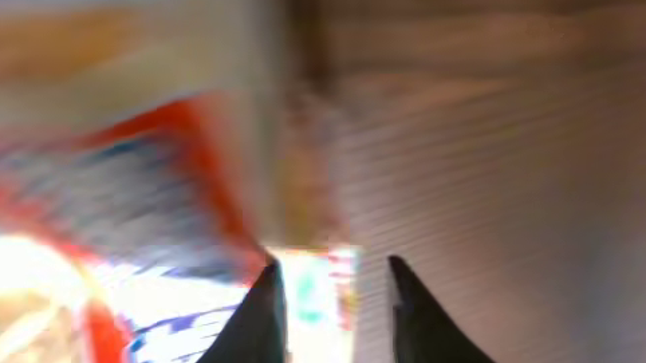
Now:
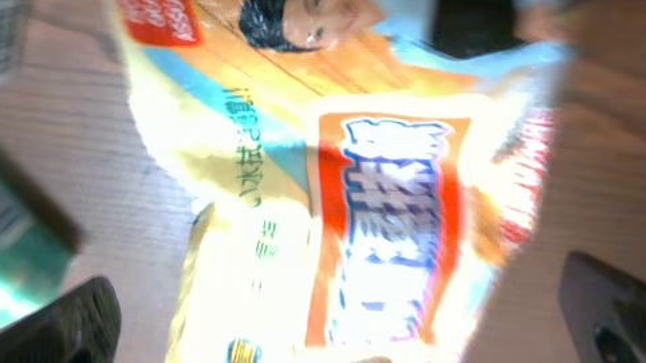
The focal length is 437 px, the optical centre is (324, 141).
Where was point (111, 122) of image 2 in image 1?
out of view
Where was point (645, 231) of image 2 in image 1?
[508, 173]
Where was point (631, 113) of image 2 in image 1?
[431, 60]
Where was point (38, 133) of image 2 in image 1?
out of view
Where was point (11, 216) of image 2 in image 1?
out of view
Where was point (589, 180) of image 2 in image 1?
[425, 147]
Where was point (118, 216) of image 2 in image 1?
out of view
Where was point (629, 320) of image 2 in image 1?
on the gripper
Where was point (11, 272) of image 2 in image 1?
out of view
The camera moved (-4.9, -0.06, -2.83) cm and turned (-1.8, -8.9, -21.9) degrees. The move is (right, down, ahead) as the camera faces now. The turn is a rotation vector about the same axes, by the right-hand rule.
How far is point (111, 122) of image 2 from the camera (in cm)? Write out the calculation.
Same point in image 1: out of view, so can't triangulate
Depth: about 15.1 cm
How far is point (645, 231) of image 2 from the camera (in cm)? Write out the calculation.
Same point in image 1: (508, 173)
Lens distortion: small
With the camera's turn undone = (508, 173) rotated by (1.8, 8.9, 21.9) degrees = (566, 246)
Parallax in x = 566 - 645 = -79 px
Pixels from centre = 566 - 324 = 242 px
Depth = (focal length * move right - pixels from centre * move ahead) / parallax = (437 * (-4.9) - 242 * (-2.83)) / (-79) = (-2141.3 - (-684.86)) / (-79) = -1456.44 / (-79) = 18.4 cm
